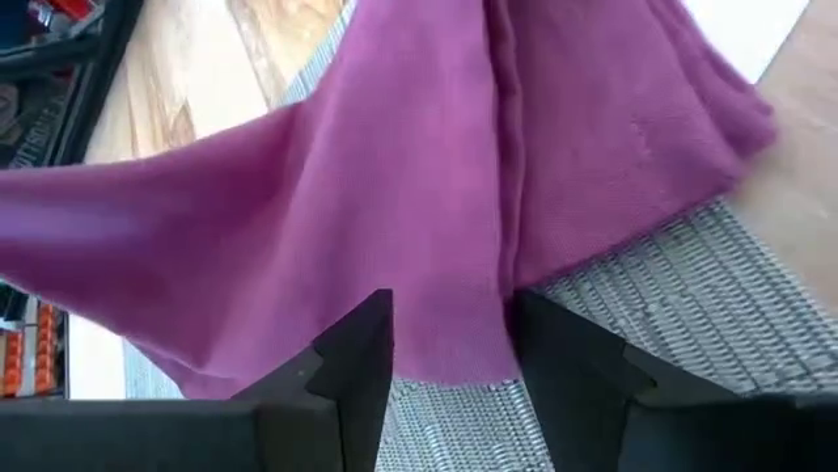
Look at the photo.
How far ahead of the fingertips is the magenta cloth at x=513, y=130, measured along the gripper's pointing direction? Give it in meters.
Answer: Roughly 0.016 meters ahead of the tips.
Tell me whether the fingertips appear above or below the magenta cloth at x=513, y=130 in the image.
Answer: In the image, the fingertips are below the magenta cloth at x=513, y=130.
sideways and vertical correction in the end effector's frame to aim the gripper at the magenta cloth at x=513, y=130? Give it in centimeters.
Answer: Shift 1.4 centimeters to the right and 4.3 centimeters up.
